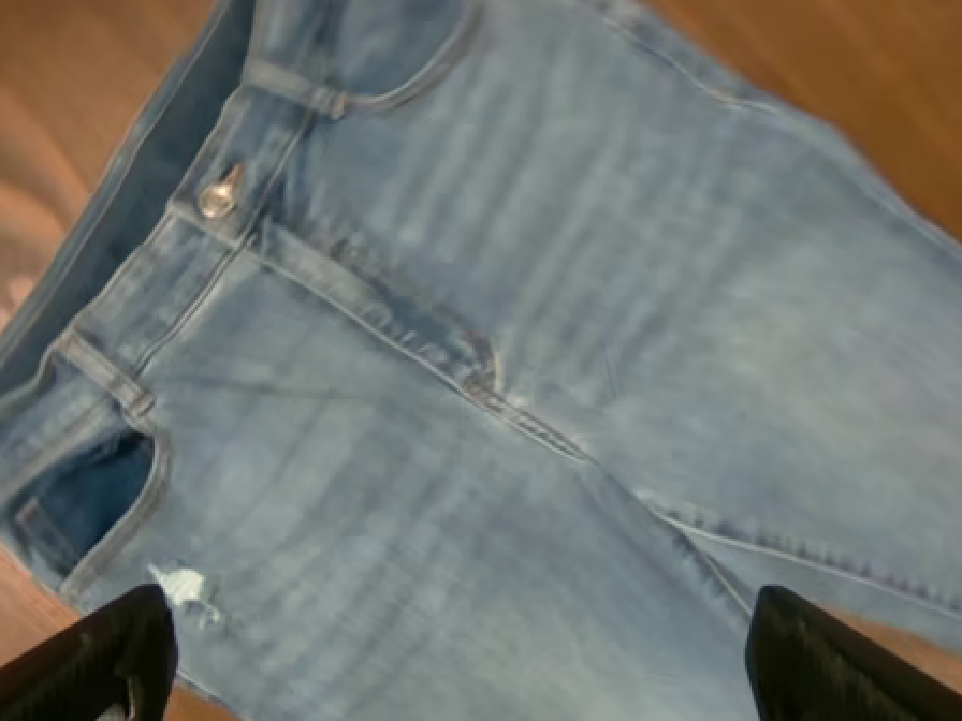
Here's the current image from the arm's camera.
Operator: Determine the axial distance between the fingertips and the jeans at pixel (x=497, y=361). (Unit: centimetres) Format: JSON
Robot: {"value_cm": 26.1}
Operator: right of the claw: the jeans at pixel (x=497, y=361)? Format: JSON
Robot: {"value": true}
